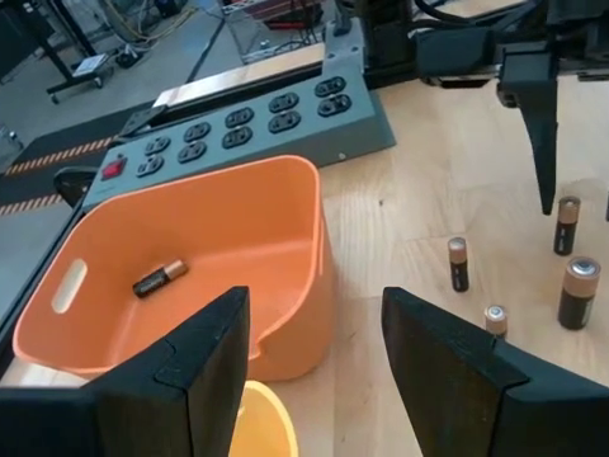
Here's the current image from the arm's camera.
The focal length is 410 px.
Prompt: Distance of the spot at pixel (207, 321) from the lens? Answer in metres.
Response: Maybe 0.079 metres.

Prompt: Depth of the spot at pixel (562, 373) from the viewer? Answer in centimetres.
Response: I'd say 6.4 centimetres.

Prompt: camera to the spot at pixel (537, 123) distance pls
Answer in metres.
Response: 0.227 metres or so.

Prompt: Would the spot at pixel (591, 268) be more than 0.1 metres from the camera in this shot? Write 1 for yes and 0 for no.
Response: 1

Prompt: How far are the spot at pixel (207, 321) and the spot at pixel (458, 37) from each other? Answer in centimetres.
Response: Straight line: 22.3 centimetres.

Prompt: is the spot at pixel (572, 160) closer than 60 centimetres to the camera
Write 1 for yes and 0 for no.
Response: 1

